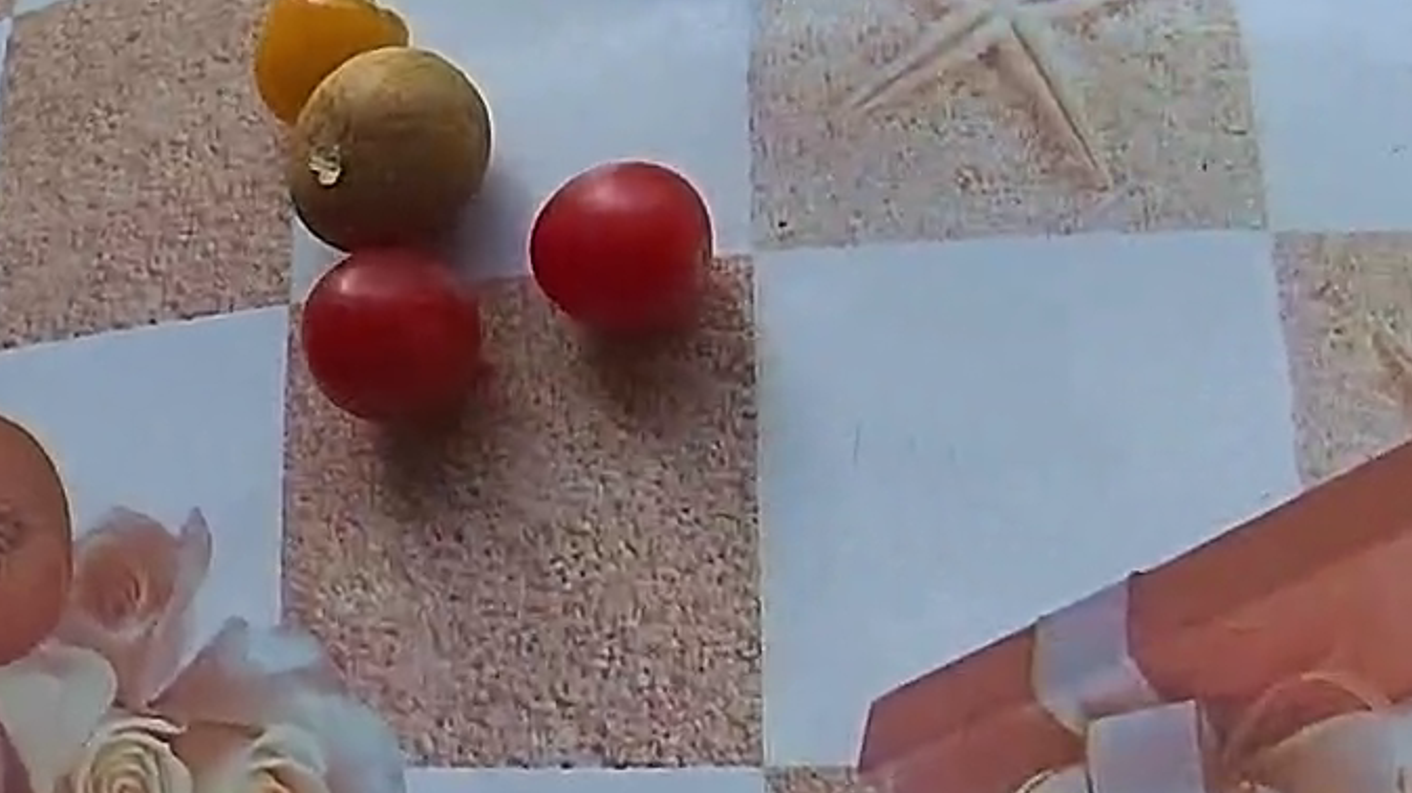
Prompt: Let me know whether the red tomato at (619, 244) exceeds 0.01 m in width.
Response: yes

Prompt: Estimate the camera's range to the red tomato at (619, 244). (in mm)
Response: 143

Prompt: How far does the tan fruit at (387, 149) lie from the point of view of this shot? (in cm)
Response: 14.3

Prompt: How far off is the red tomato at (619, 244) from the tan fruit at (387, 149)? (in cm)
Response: 3.1

